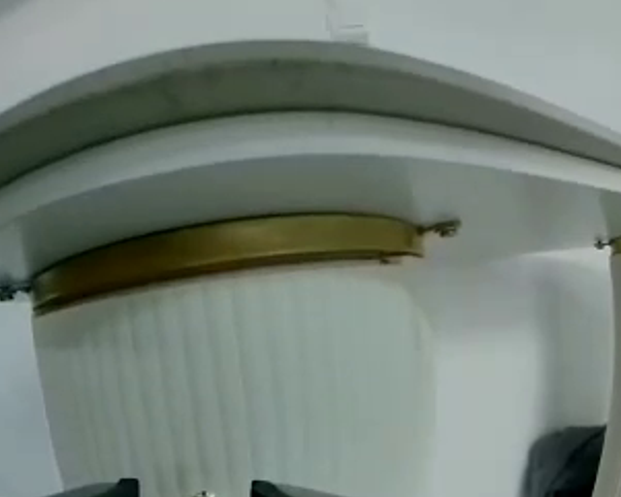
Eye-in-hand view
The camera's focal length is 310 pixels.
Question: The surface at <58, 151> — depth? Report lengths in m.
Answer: It's 0.079 metres away.

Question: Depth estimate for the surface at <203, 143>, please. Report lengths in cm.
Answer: About 9.1 centimetres from the camera.

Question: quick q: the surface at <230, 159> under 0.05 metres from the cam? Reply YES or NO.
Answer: NO

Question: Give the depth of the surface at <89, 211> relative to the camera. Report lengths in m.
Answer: Somewhere near 0.094 metres.

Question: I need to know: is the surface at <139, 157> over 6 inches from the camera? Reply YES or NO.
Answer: NO

